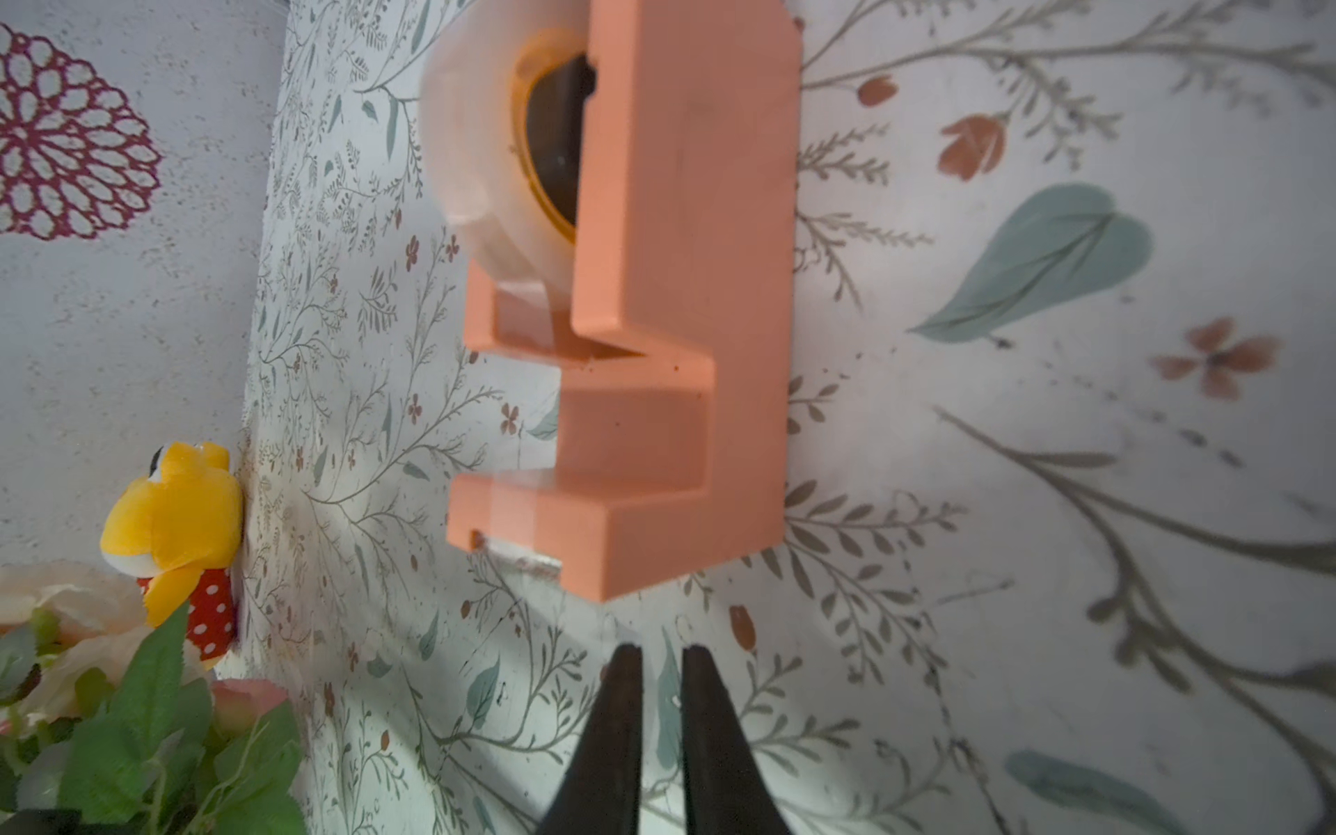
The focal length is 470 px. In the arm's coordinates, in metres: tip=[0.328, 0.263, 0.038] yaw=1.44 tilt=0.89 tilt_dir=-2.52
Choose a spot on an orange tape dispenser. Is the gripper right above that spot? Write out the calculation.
Orange tape dispenser: pixel (609, 117)
Spot straight below the gripper: (730, 645)
Gap right in the image ≈ 0.019 m, after correcting for the viewing angle (in raw pixels, the point is left of the landing spot)
Gap up in the image ≈ 0.086 m
Image right, in the arm's axes = (cos(yaw), sin(yaw)) = (cos(1.44), sin(1.44)) = (0.130, 0.991)
Image up, in the arm's axes = (-sin(yaw), cos(yaw)) = (-0.991, 0.130)
Move = gap right × image right + gap up × image up = 0.019 × (0.130, 0.991) + 0.086 × (-0.991, 0.130) = (-0.083, 0.030) m
New position = tip + move = (0.328, 0.263) + (-0.083, 0.030) = (0.245, 0.293) m
Length of the move = √((-0.083)² + 0.030²) = 0.088 m
Lined up (within 0.02 m)? 0.088 ≥ 0.02, so no
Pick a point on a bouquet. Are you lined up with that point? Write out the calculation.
Bouquet: pixel (132, 711)
Spot straight below the gripper: (730, 645)
Gap right in the image ≈ -0.208 m
Gap up in the image ≈ -0.045 m
Image right, in the arm's axes = (cos(yaw), sin(yaw)) = (cos(1.44), sin(1.44)) = (0.130, 0.991)
Image up, in the arm's axes = (-sin(yaw), cos(yaw)) = (-0.991, 0.130)
Move = gap right × image right + gap up × image up = -0.208 × (0.130, 0.991) + (-0.045) × (-0.991, 0.130) = (0.018, -0.212) m
New position = tip + move = (0.328, 0.263) + (0.018, -0.212) = (0.346, 0.051) m
Length of the move = √(0.018² + (-0.212)²) = 0.213 m
Lined up (within 0.02 m)? 0.213 ≥ 0.02, so no
